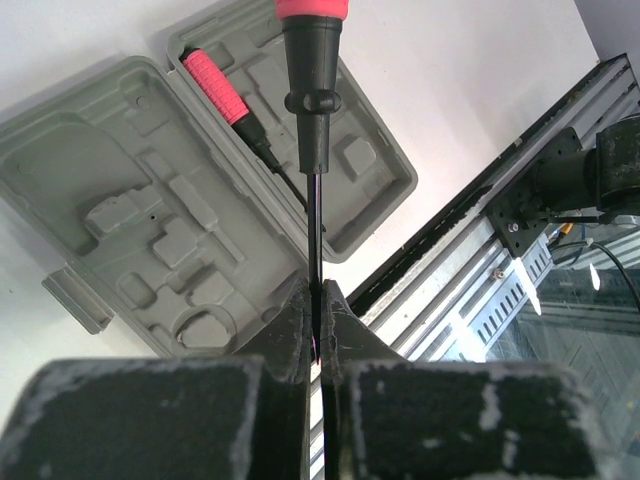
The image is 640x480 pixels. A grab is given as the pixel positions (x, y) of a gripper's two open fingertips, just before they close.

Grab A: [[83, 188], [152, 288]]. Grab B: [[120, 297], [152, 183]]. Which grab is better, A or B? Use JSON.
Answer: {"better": "A", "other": "slips"}

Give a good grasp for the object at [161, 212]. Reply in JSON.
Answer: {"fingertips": [[124, 176], [194, 274]]}

